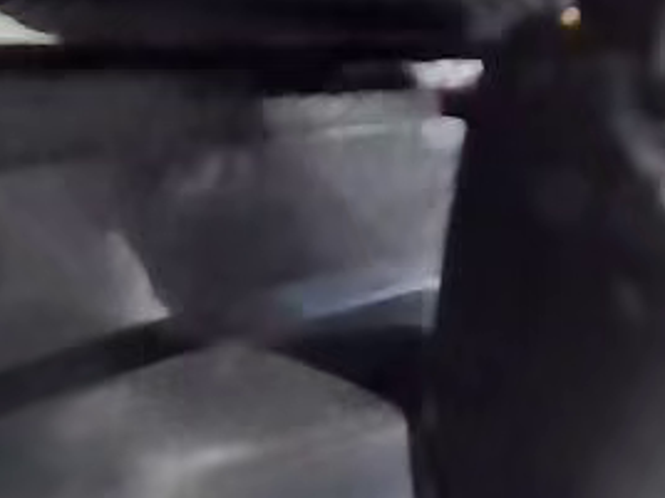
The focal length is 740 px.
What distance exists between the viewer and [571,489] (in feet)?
0.196

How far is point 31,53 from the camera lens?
0.205ft

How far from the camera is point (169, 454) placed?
76mm

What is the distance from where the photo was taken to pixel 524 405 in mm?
60

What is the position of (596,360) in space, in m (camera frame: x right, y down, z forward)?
(0.018, 0.008, 0.054)

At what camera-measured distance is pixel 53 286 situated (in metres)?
0.066

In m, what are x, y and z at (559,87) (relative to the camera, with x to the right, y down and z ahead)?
(0.015, -0.011, 0.051)

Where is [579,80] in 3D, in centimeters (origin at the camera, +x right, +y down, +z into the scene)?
(1.6, -1.1, 5.0)

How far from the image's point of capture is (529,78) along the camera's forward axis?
53mm

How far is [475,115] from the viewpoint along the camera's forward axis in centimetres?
6.0

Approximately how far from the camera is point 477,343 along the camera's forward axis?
6.4cm

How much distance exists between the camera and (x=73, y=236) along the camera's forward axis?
0.217ft
